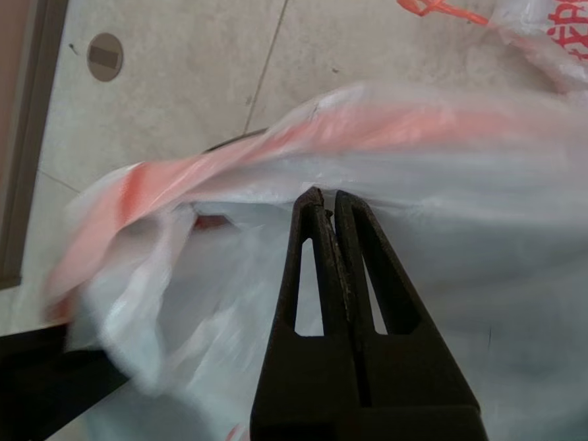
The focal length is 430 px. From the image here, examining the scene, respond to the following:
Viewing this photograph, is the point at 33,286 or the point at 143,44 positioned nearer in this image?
the point at 143,44

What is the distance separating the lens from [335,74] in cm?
42.3

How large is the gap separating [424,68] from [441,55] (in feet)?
0.059

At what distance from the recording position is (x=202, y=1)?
476 millimetres

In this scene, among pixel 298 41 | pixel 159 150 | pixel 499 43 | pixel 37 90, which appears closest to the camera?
pixel 499 43

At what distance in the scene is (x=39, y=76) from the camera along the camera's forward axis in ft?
2.048

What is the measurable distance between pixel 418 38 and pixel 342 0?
0.086 metres

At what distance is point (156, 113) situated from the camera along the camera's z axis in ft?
1.694

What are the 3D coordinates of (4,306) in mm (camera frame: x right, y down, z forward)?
(-456, 136, 667)

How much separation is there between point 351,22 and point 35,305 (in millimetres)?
598

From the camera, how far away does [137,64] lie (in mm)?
521

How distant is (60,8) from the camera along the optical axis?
57.6 centimetres

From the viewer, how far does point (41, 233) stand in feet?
2.060

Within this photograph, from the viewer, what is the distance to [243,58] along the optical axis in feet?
1.516

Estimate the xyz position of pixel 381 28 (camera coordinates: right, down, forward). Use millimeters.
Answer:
(83, -182, 401)

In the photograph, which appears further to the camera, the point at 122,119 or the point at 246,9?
the point at 122,119

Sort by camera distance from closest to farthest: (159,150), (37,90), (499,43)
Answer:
1. (499,43)
2. (159,150)
3. (37,90)

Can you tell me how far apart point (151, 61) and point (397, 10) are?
0.959ft

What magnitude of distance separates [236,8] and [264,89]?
9.5 centimetres

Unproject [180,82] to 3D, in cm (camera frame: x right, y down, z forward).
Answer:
(-13.3, -16.2, 49.8)

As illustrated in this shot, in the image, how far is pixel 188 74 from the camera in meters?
0.493

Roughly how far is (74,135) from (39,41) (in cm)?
15.4

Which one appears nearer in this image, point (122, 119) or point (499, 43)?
point (499, 43)
